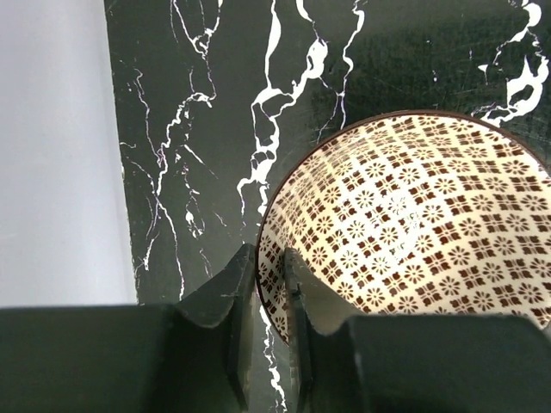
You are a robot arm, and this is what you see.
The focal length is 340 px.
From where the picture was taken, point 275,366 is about 0.243 m away.
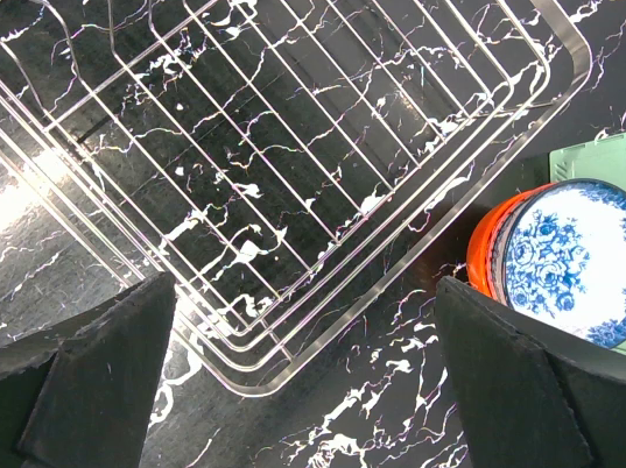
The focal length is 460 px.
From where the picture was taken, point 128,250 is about 0.334 m away.
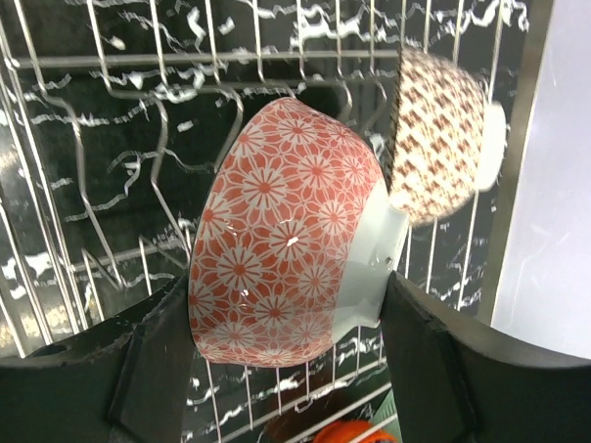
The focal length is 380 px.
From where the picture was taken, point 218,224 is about 0.115 m away.
